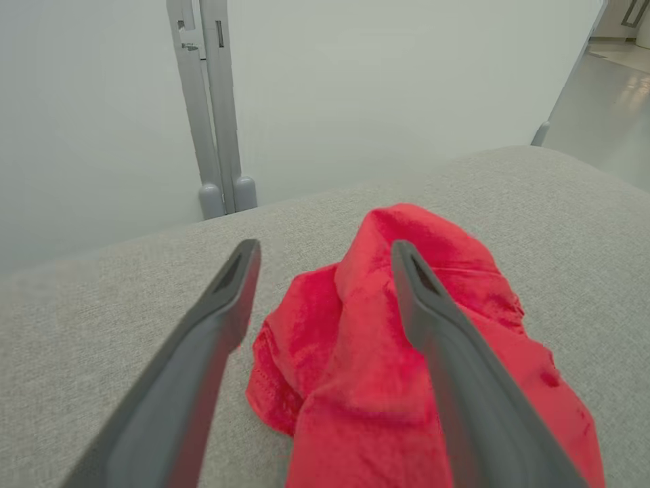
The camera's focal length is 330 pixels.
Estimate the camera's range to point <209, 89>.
505 millimeters

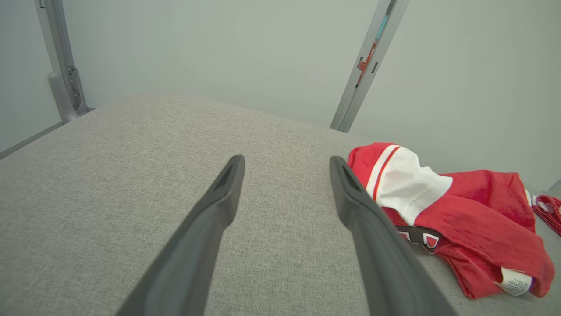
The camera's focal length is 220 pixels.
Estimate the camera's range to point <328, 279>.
196 millimeters

